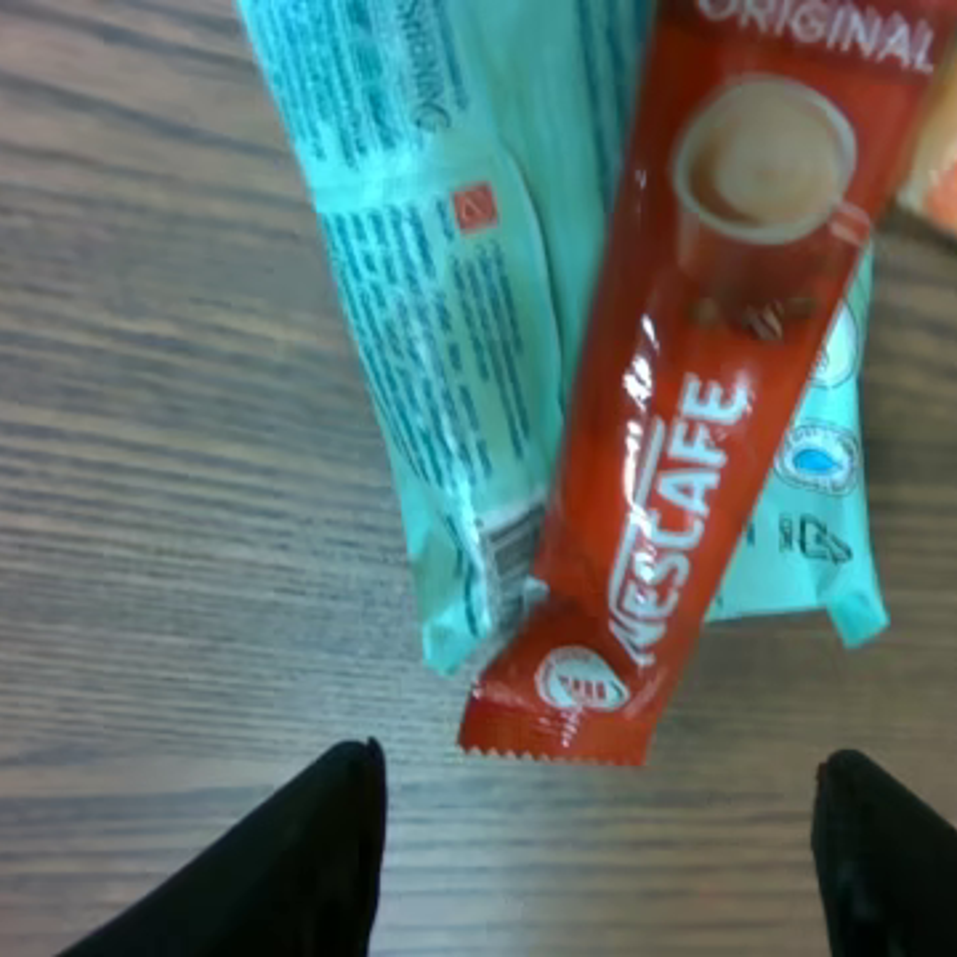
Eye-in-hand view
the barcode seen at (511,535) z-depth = 5 in.
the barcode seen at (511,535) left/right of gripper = Left.
